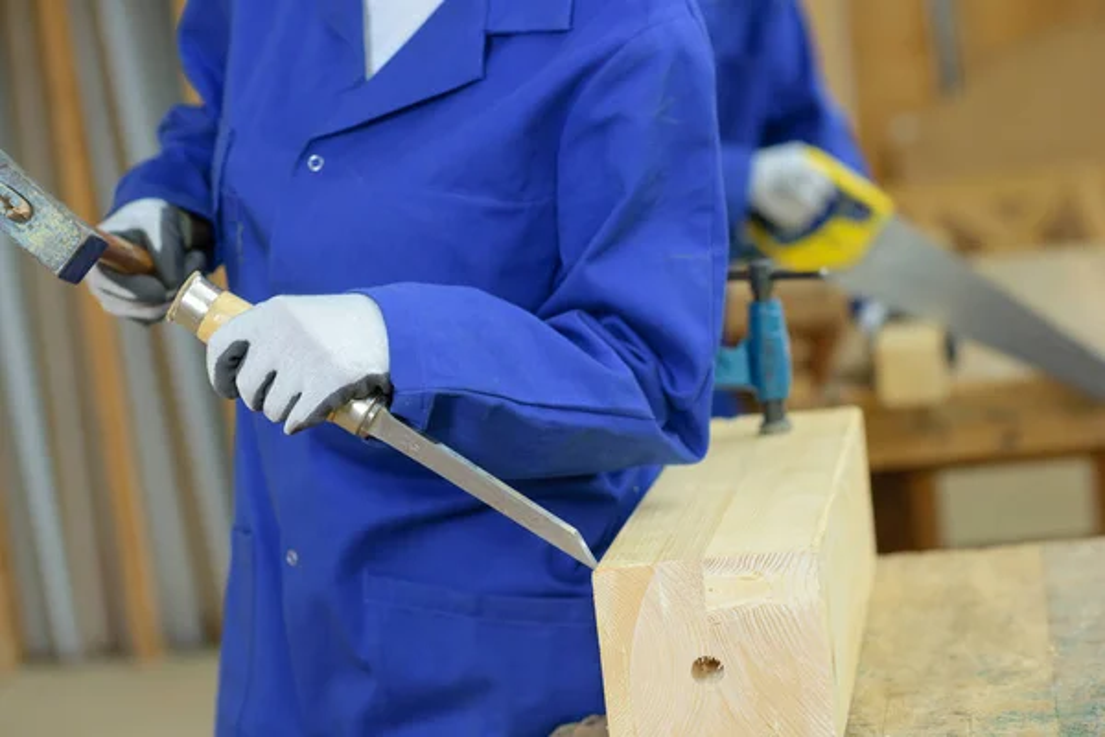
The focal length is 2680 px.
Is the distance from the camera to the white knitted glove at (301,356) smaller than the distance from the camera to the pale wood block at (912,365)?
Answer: yep
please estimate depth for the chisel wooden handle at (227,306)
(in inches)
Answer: Depth: 62.8 in.
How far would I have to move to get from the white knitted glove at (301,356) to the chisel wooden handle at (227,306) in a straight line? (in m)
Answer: They're about 0.076 m apart.
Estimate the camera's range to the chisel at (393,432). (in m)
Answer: About 1.574 m.
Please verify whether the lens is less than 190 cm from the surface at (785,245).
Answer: nope
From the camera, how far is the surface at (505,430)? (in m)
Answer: Somewhere near 1.610 m.
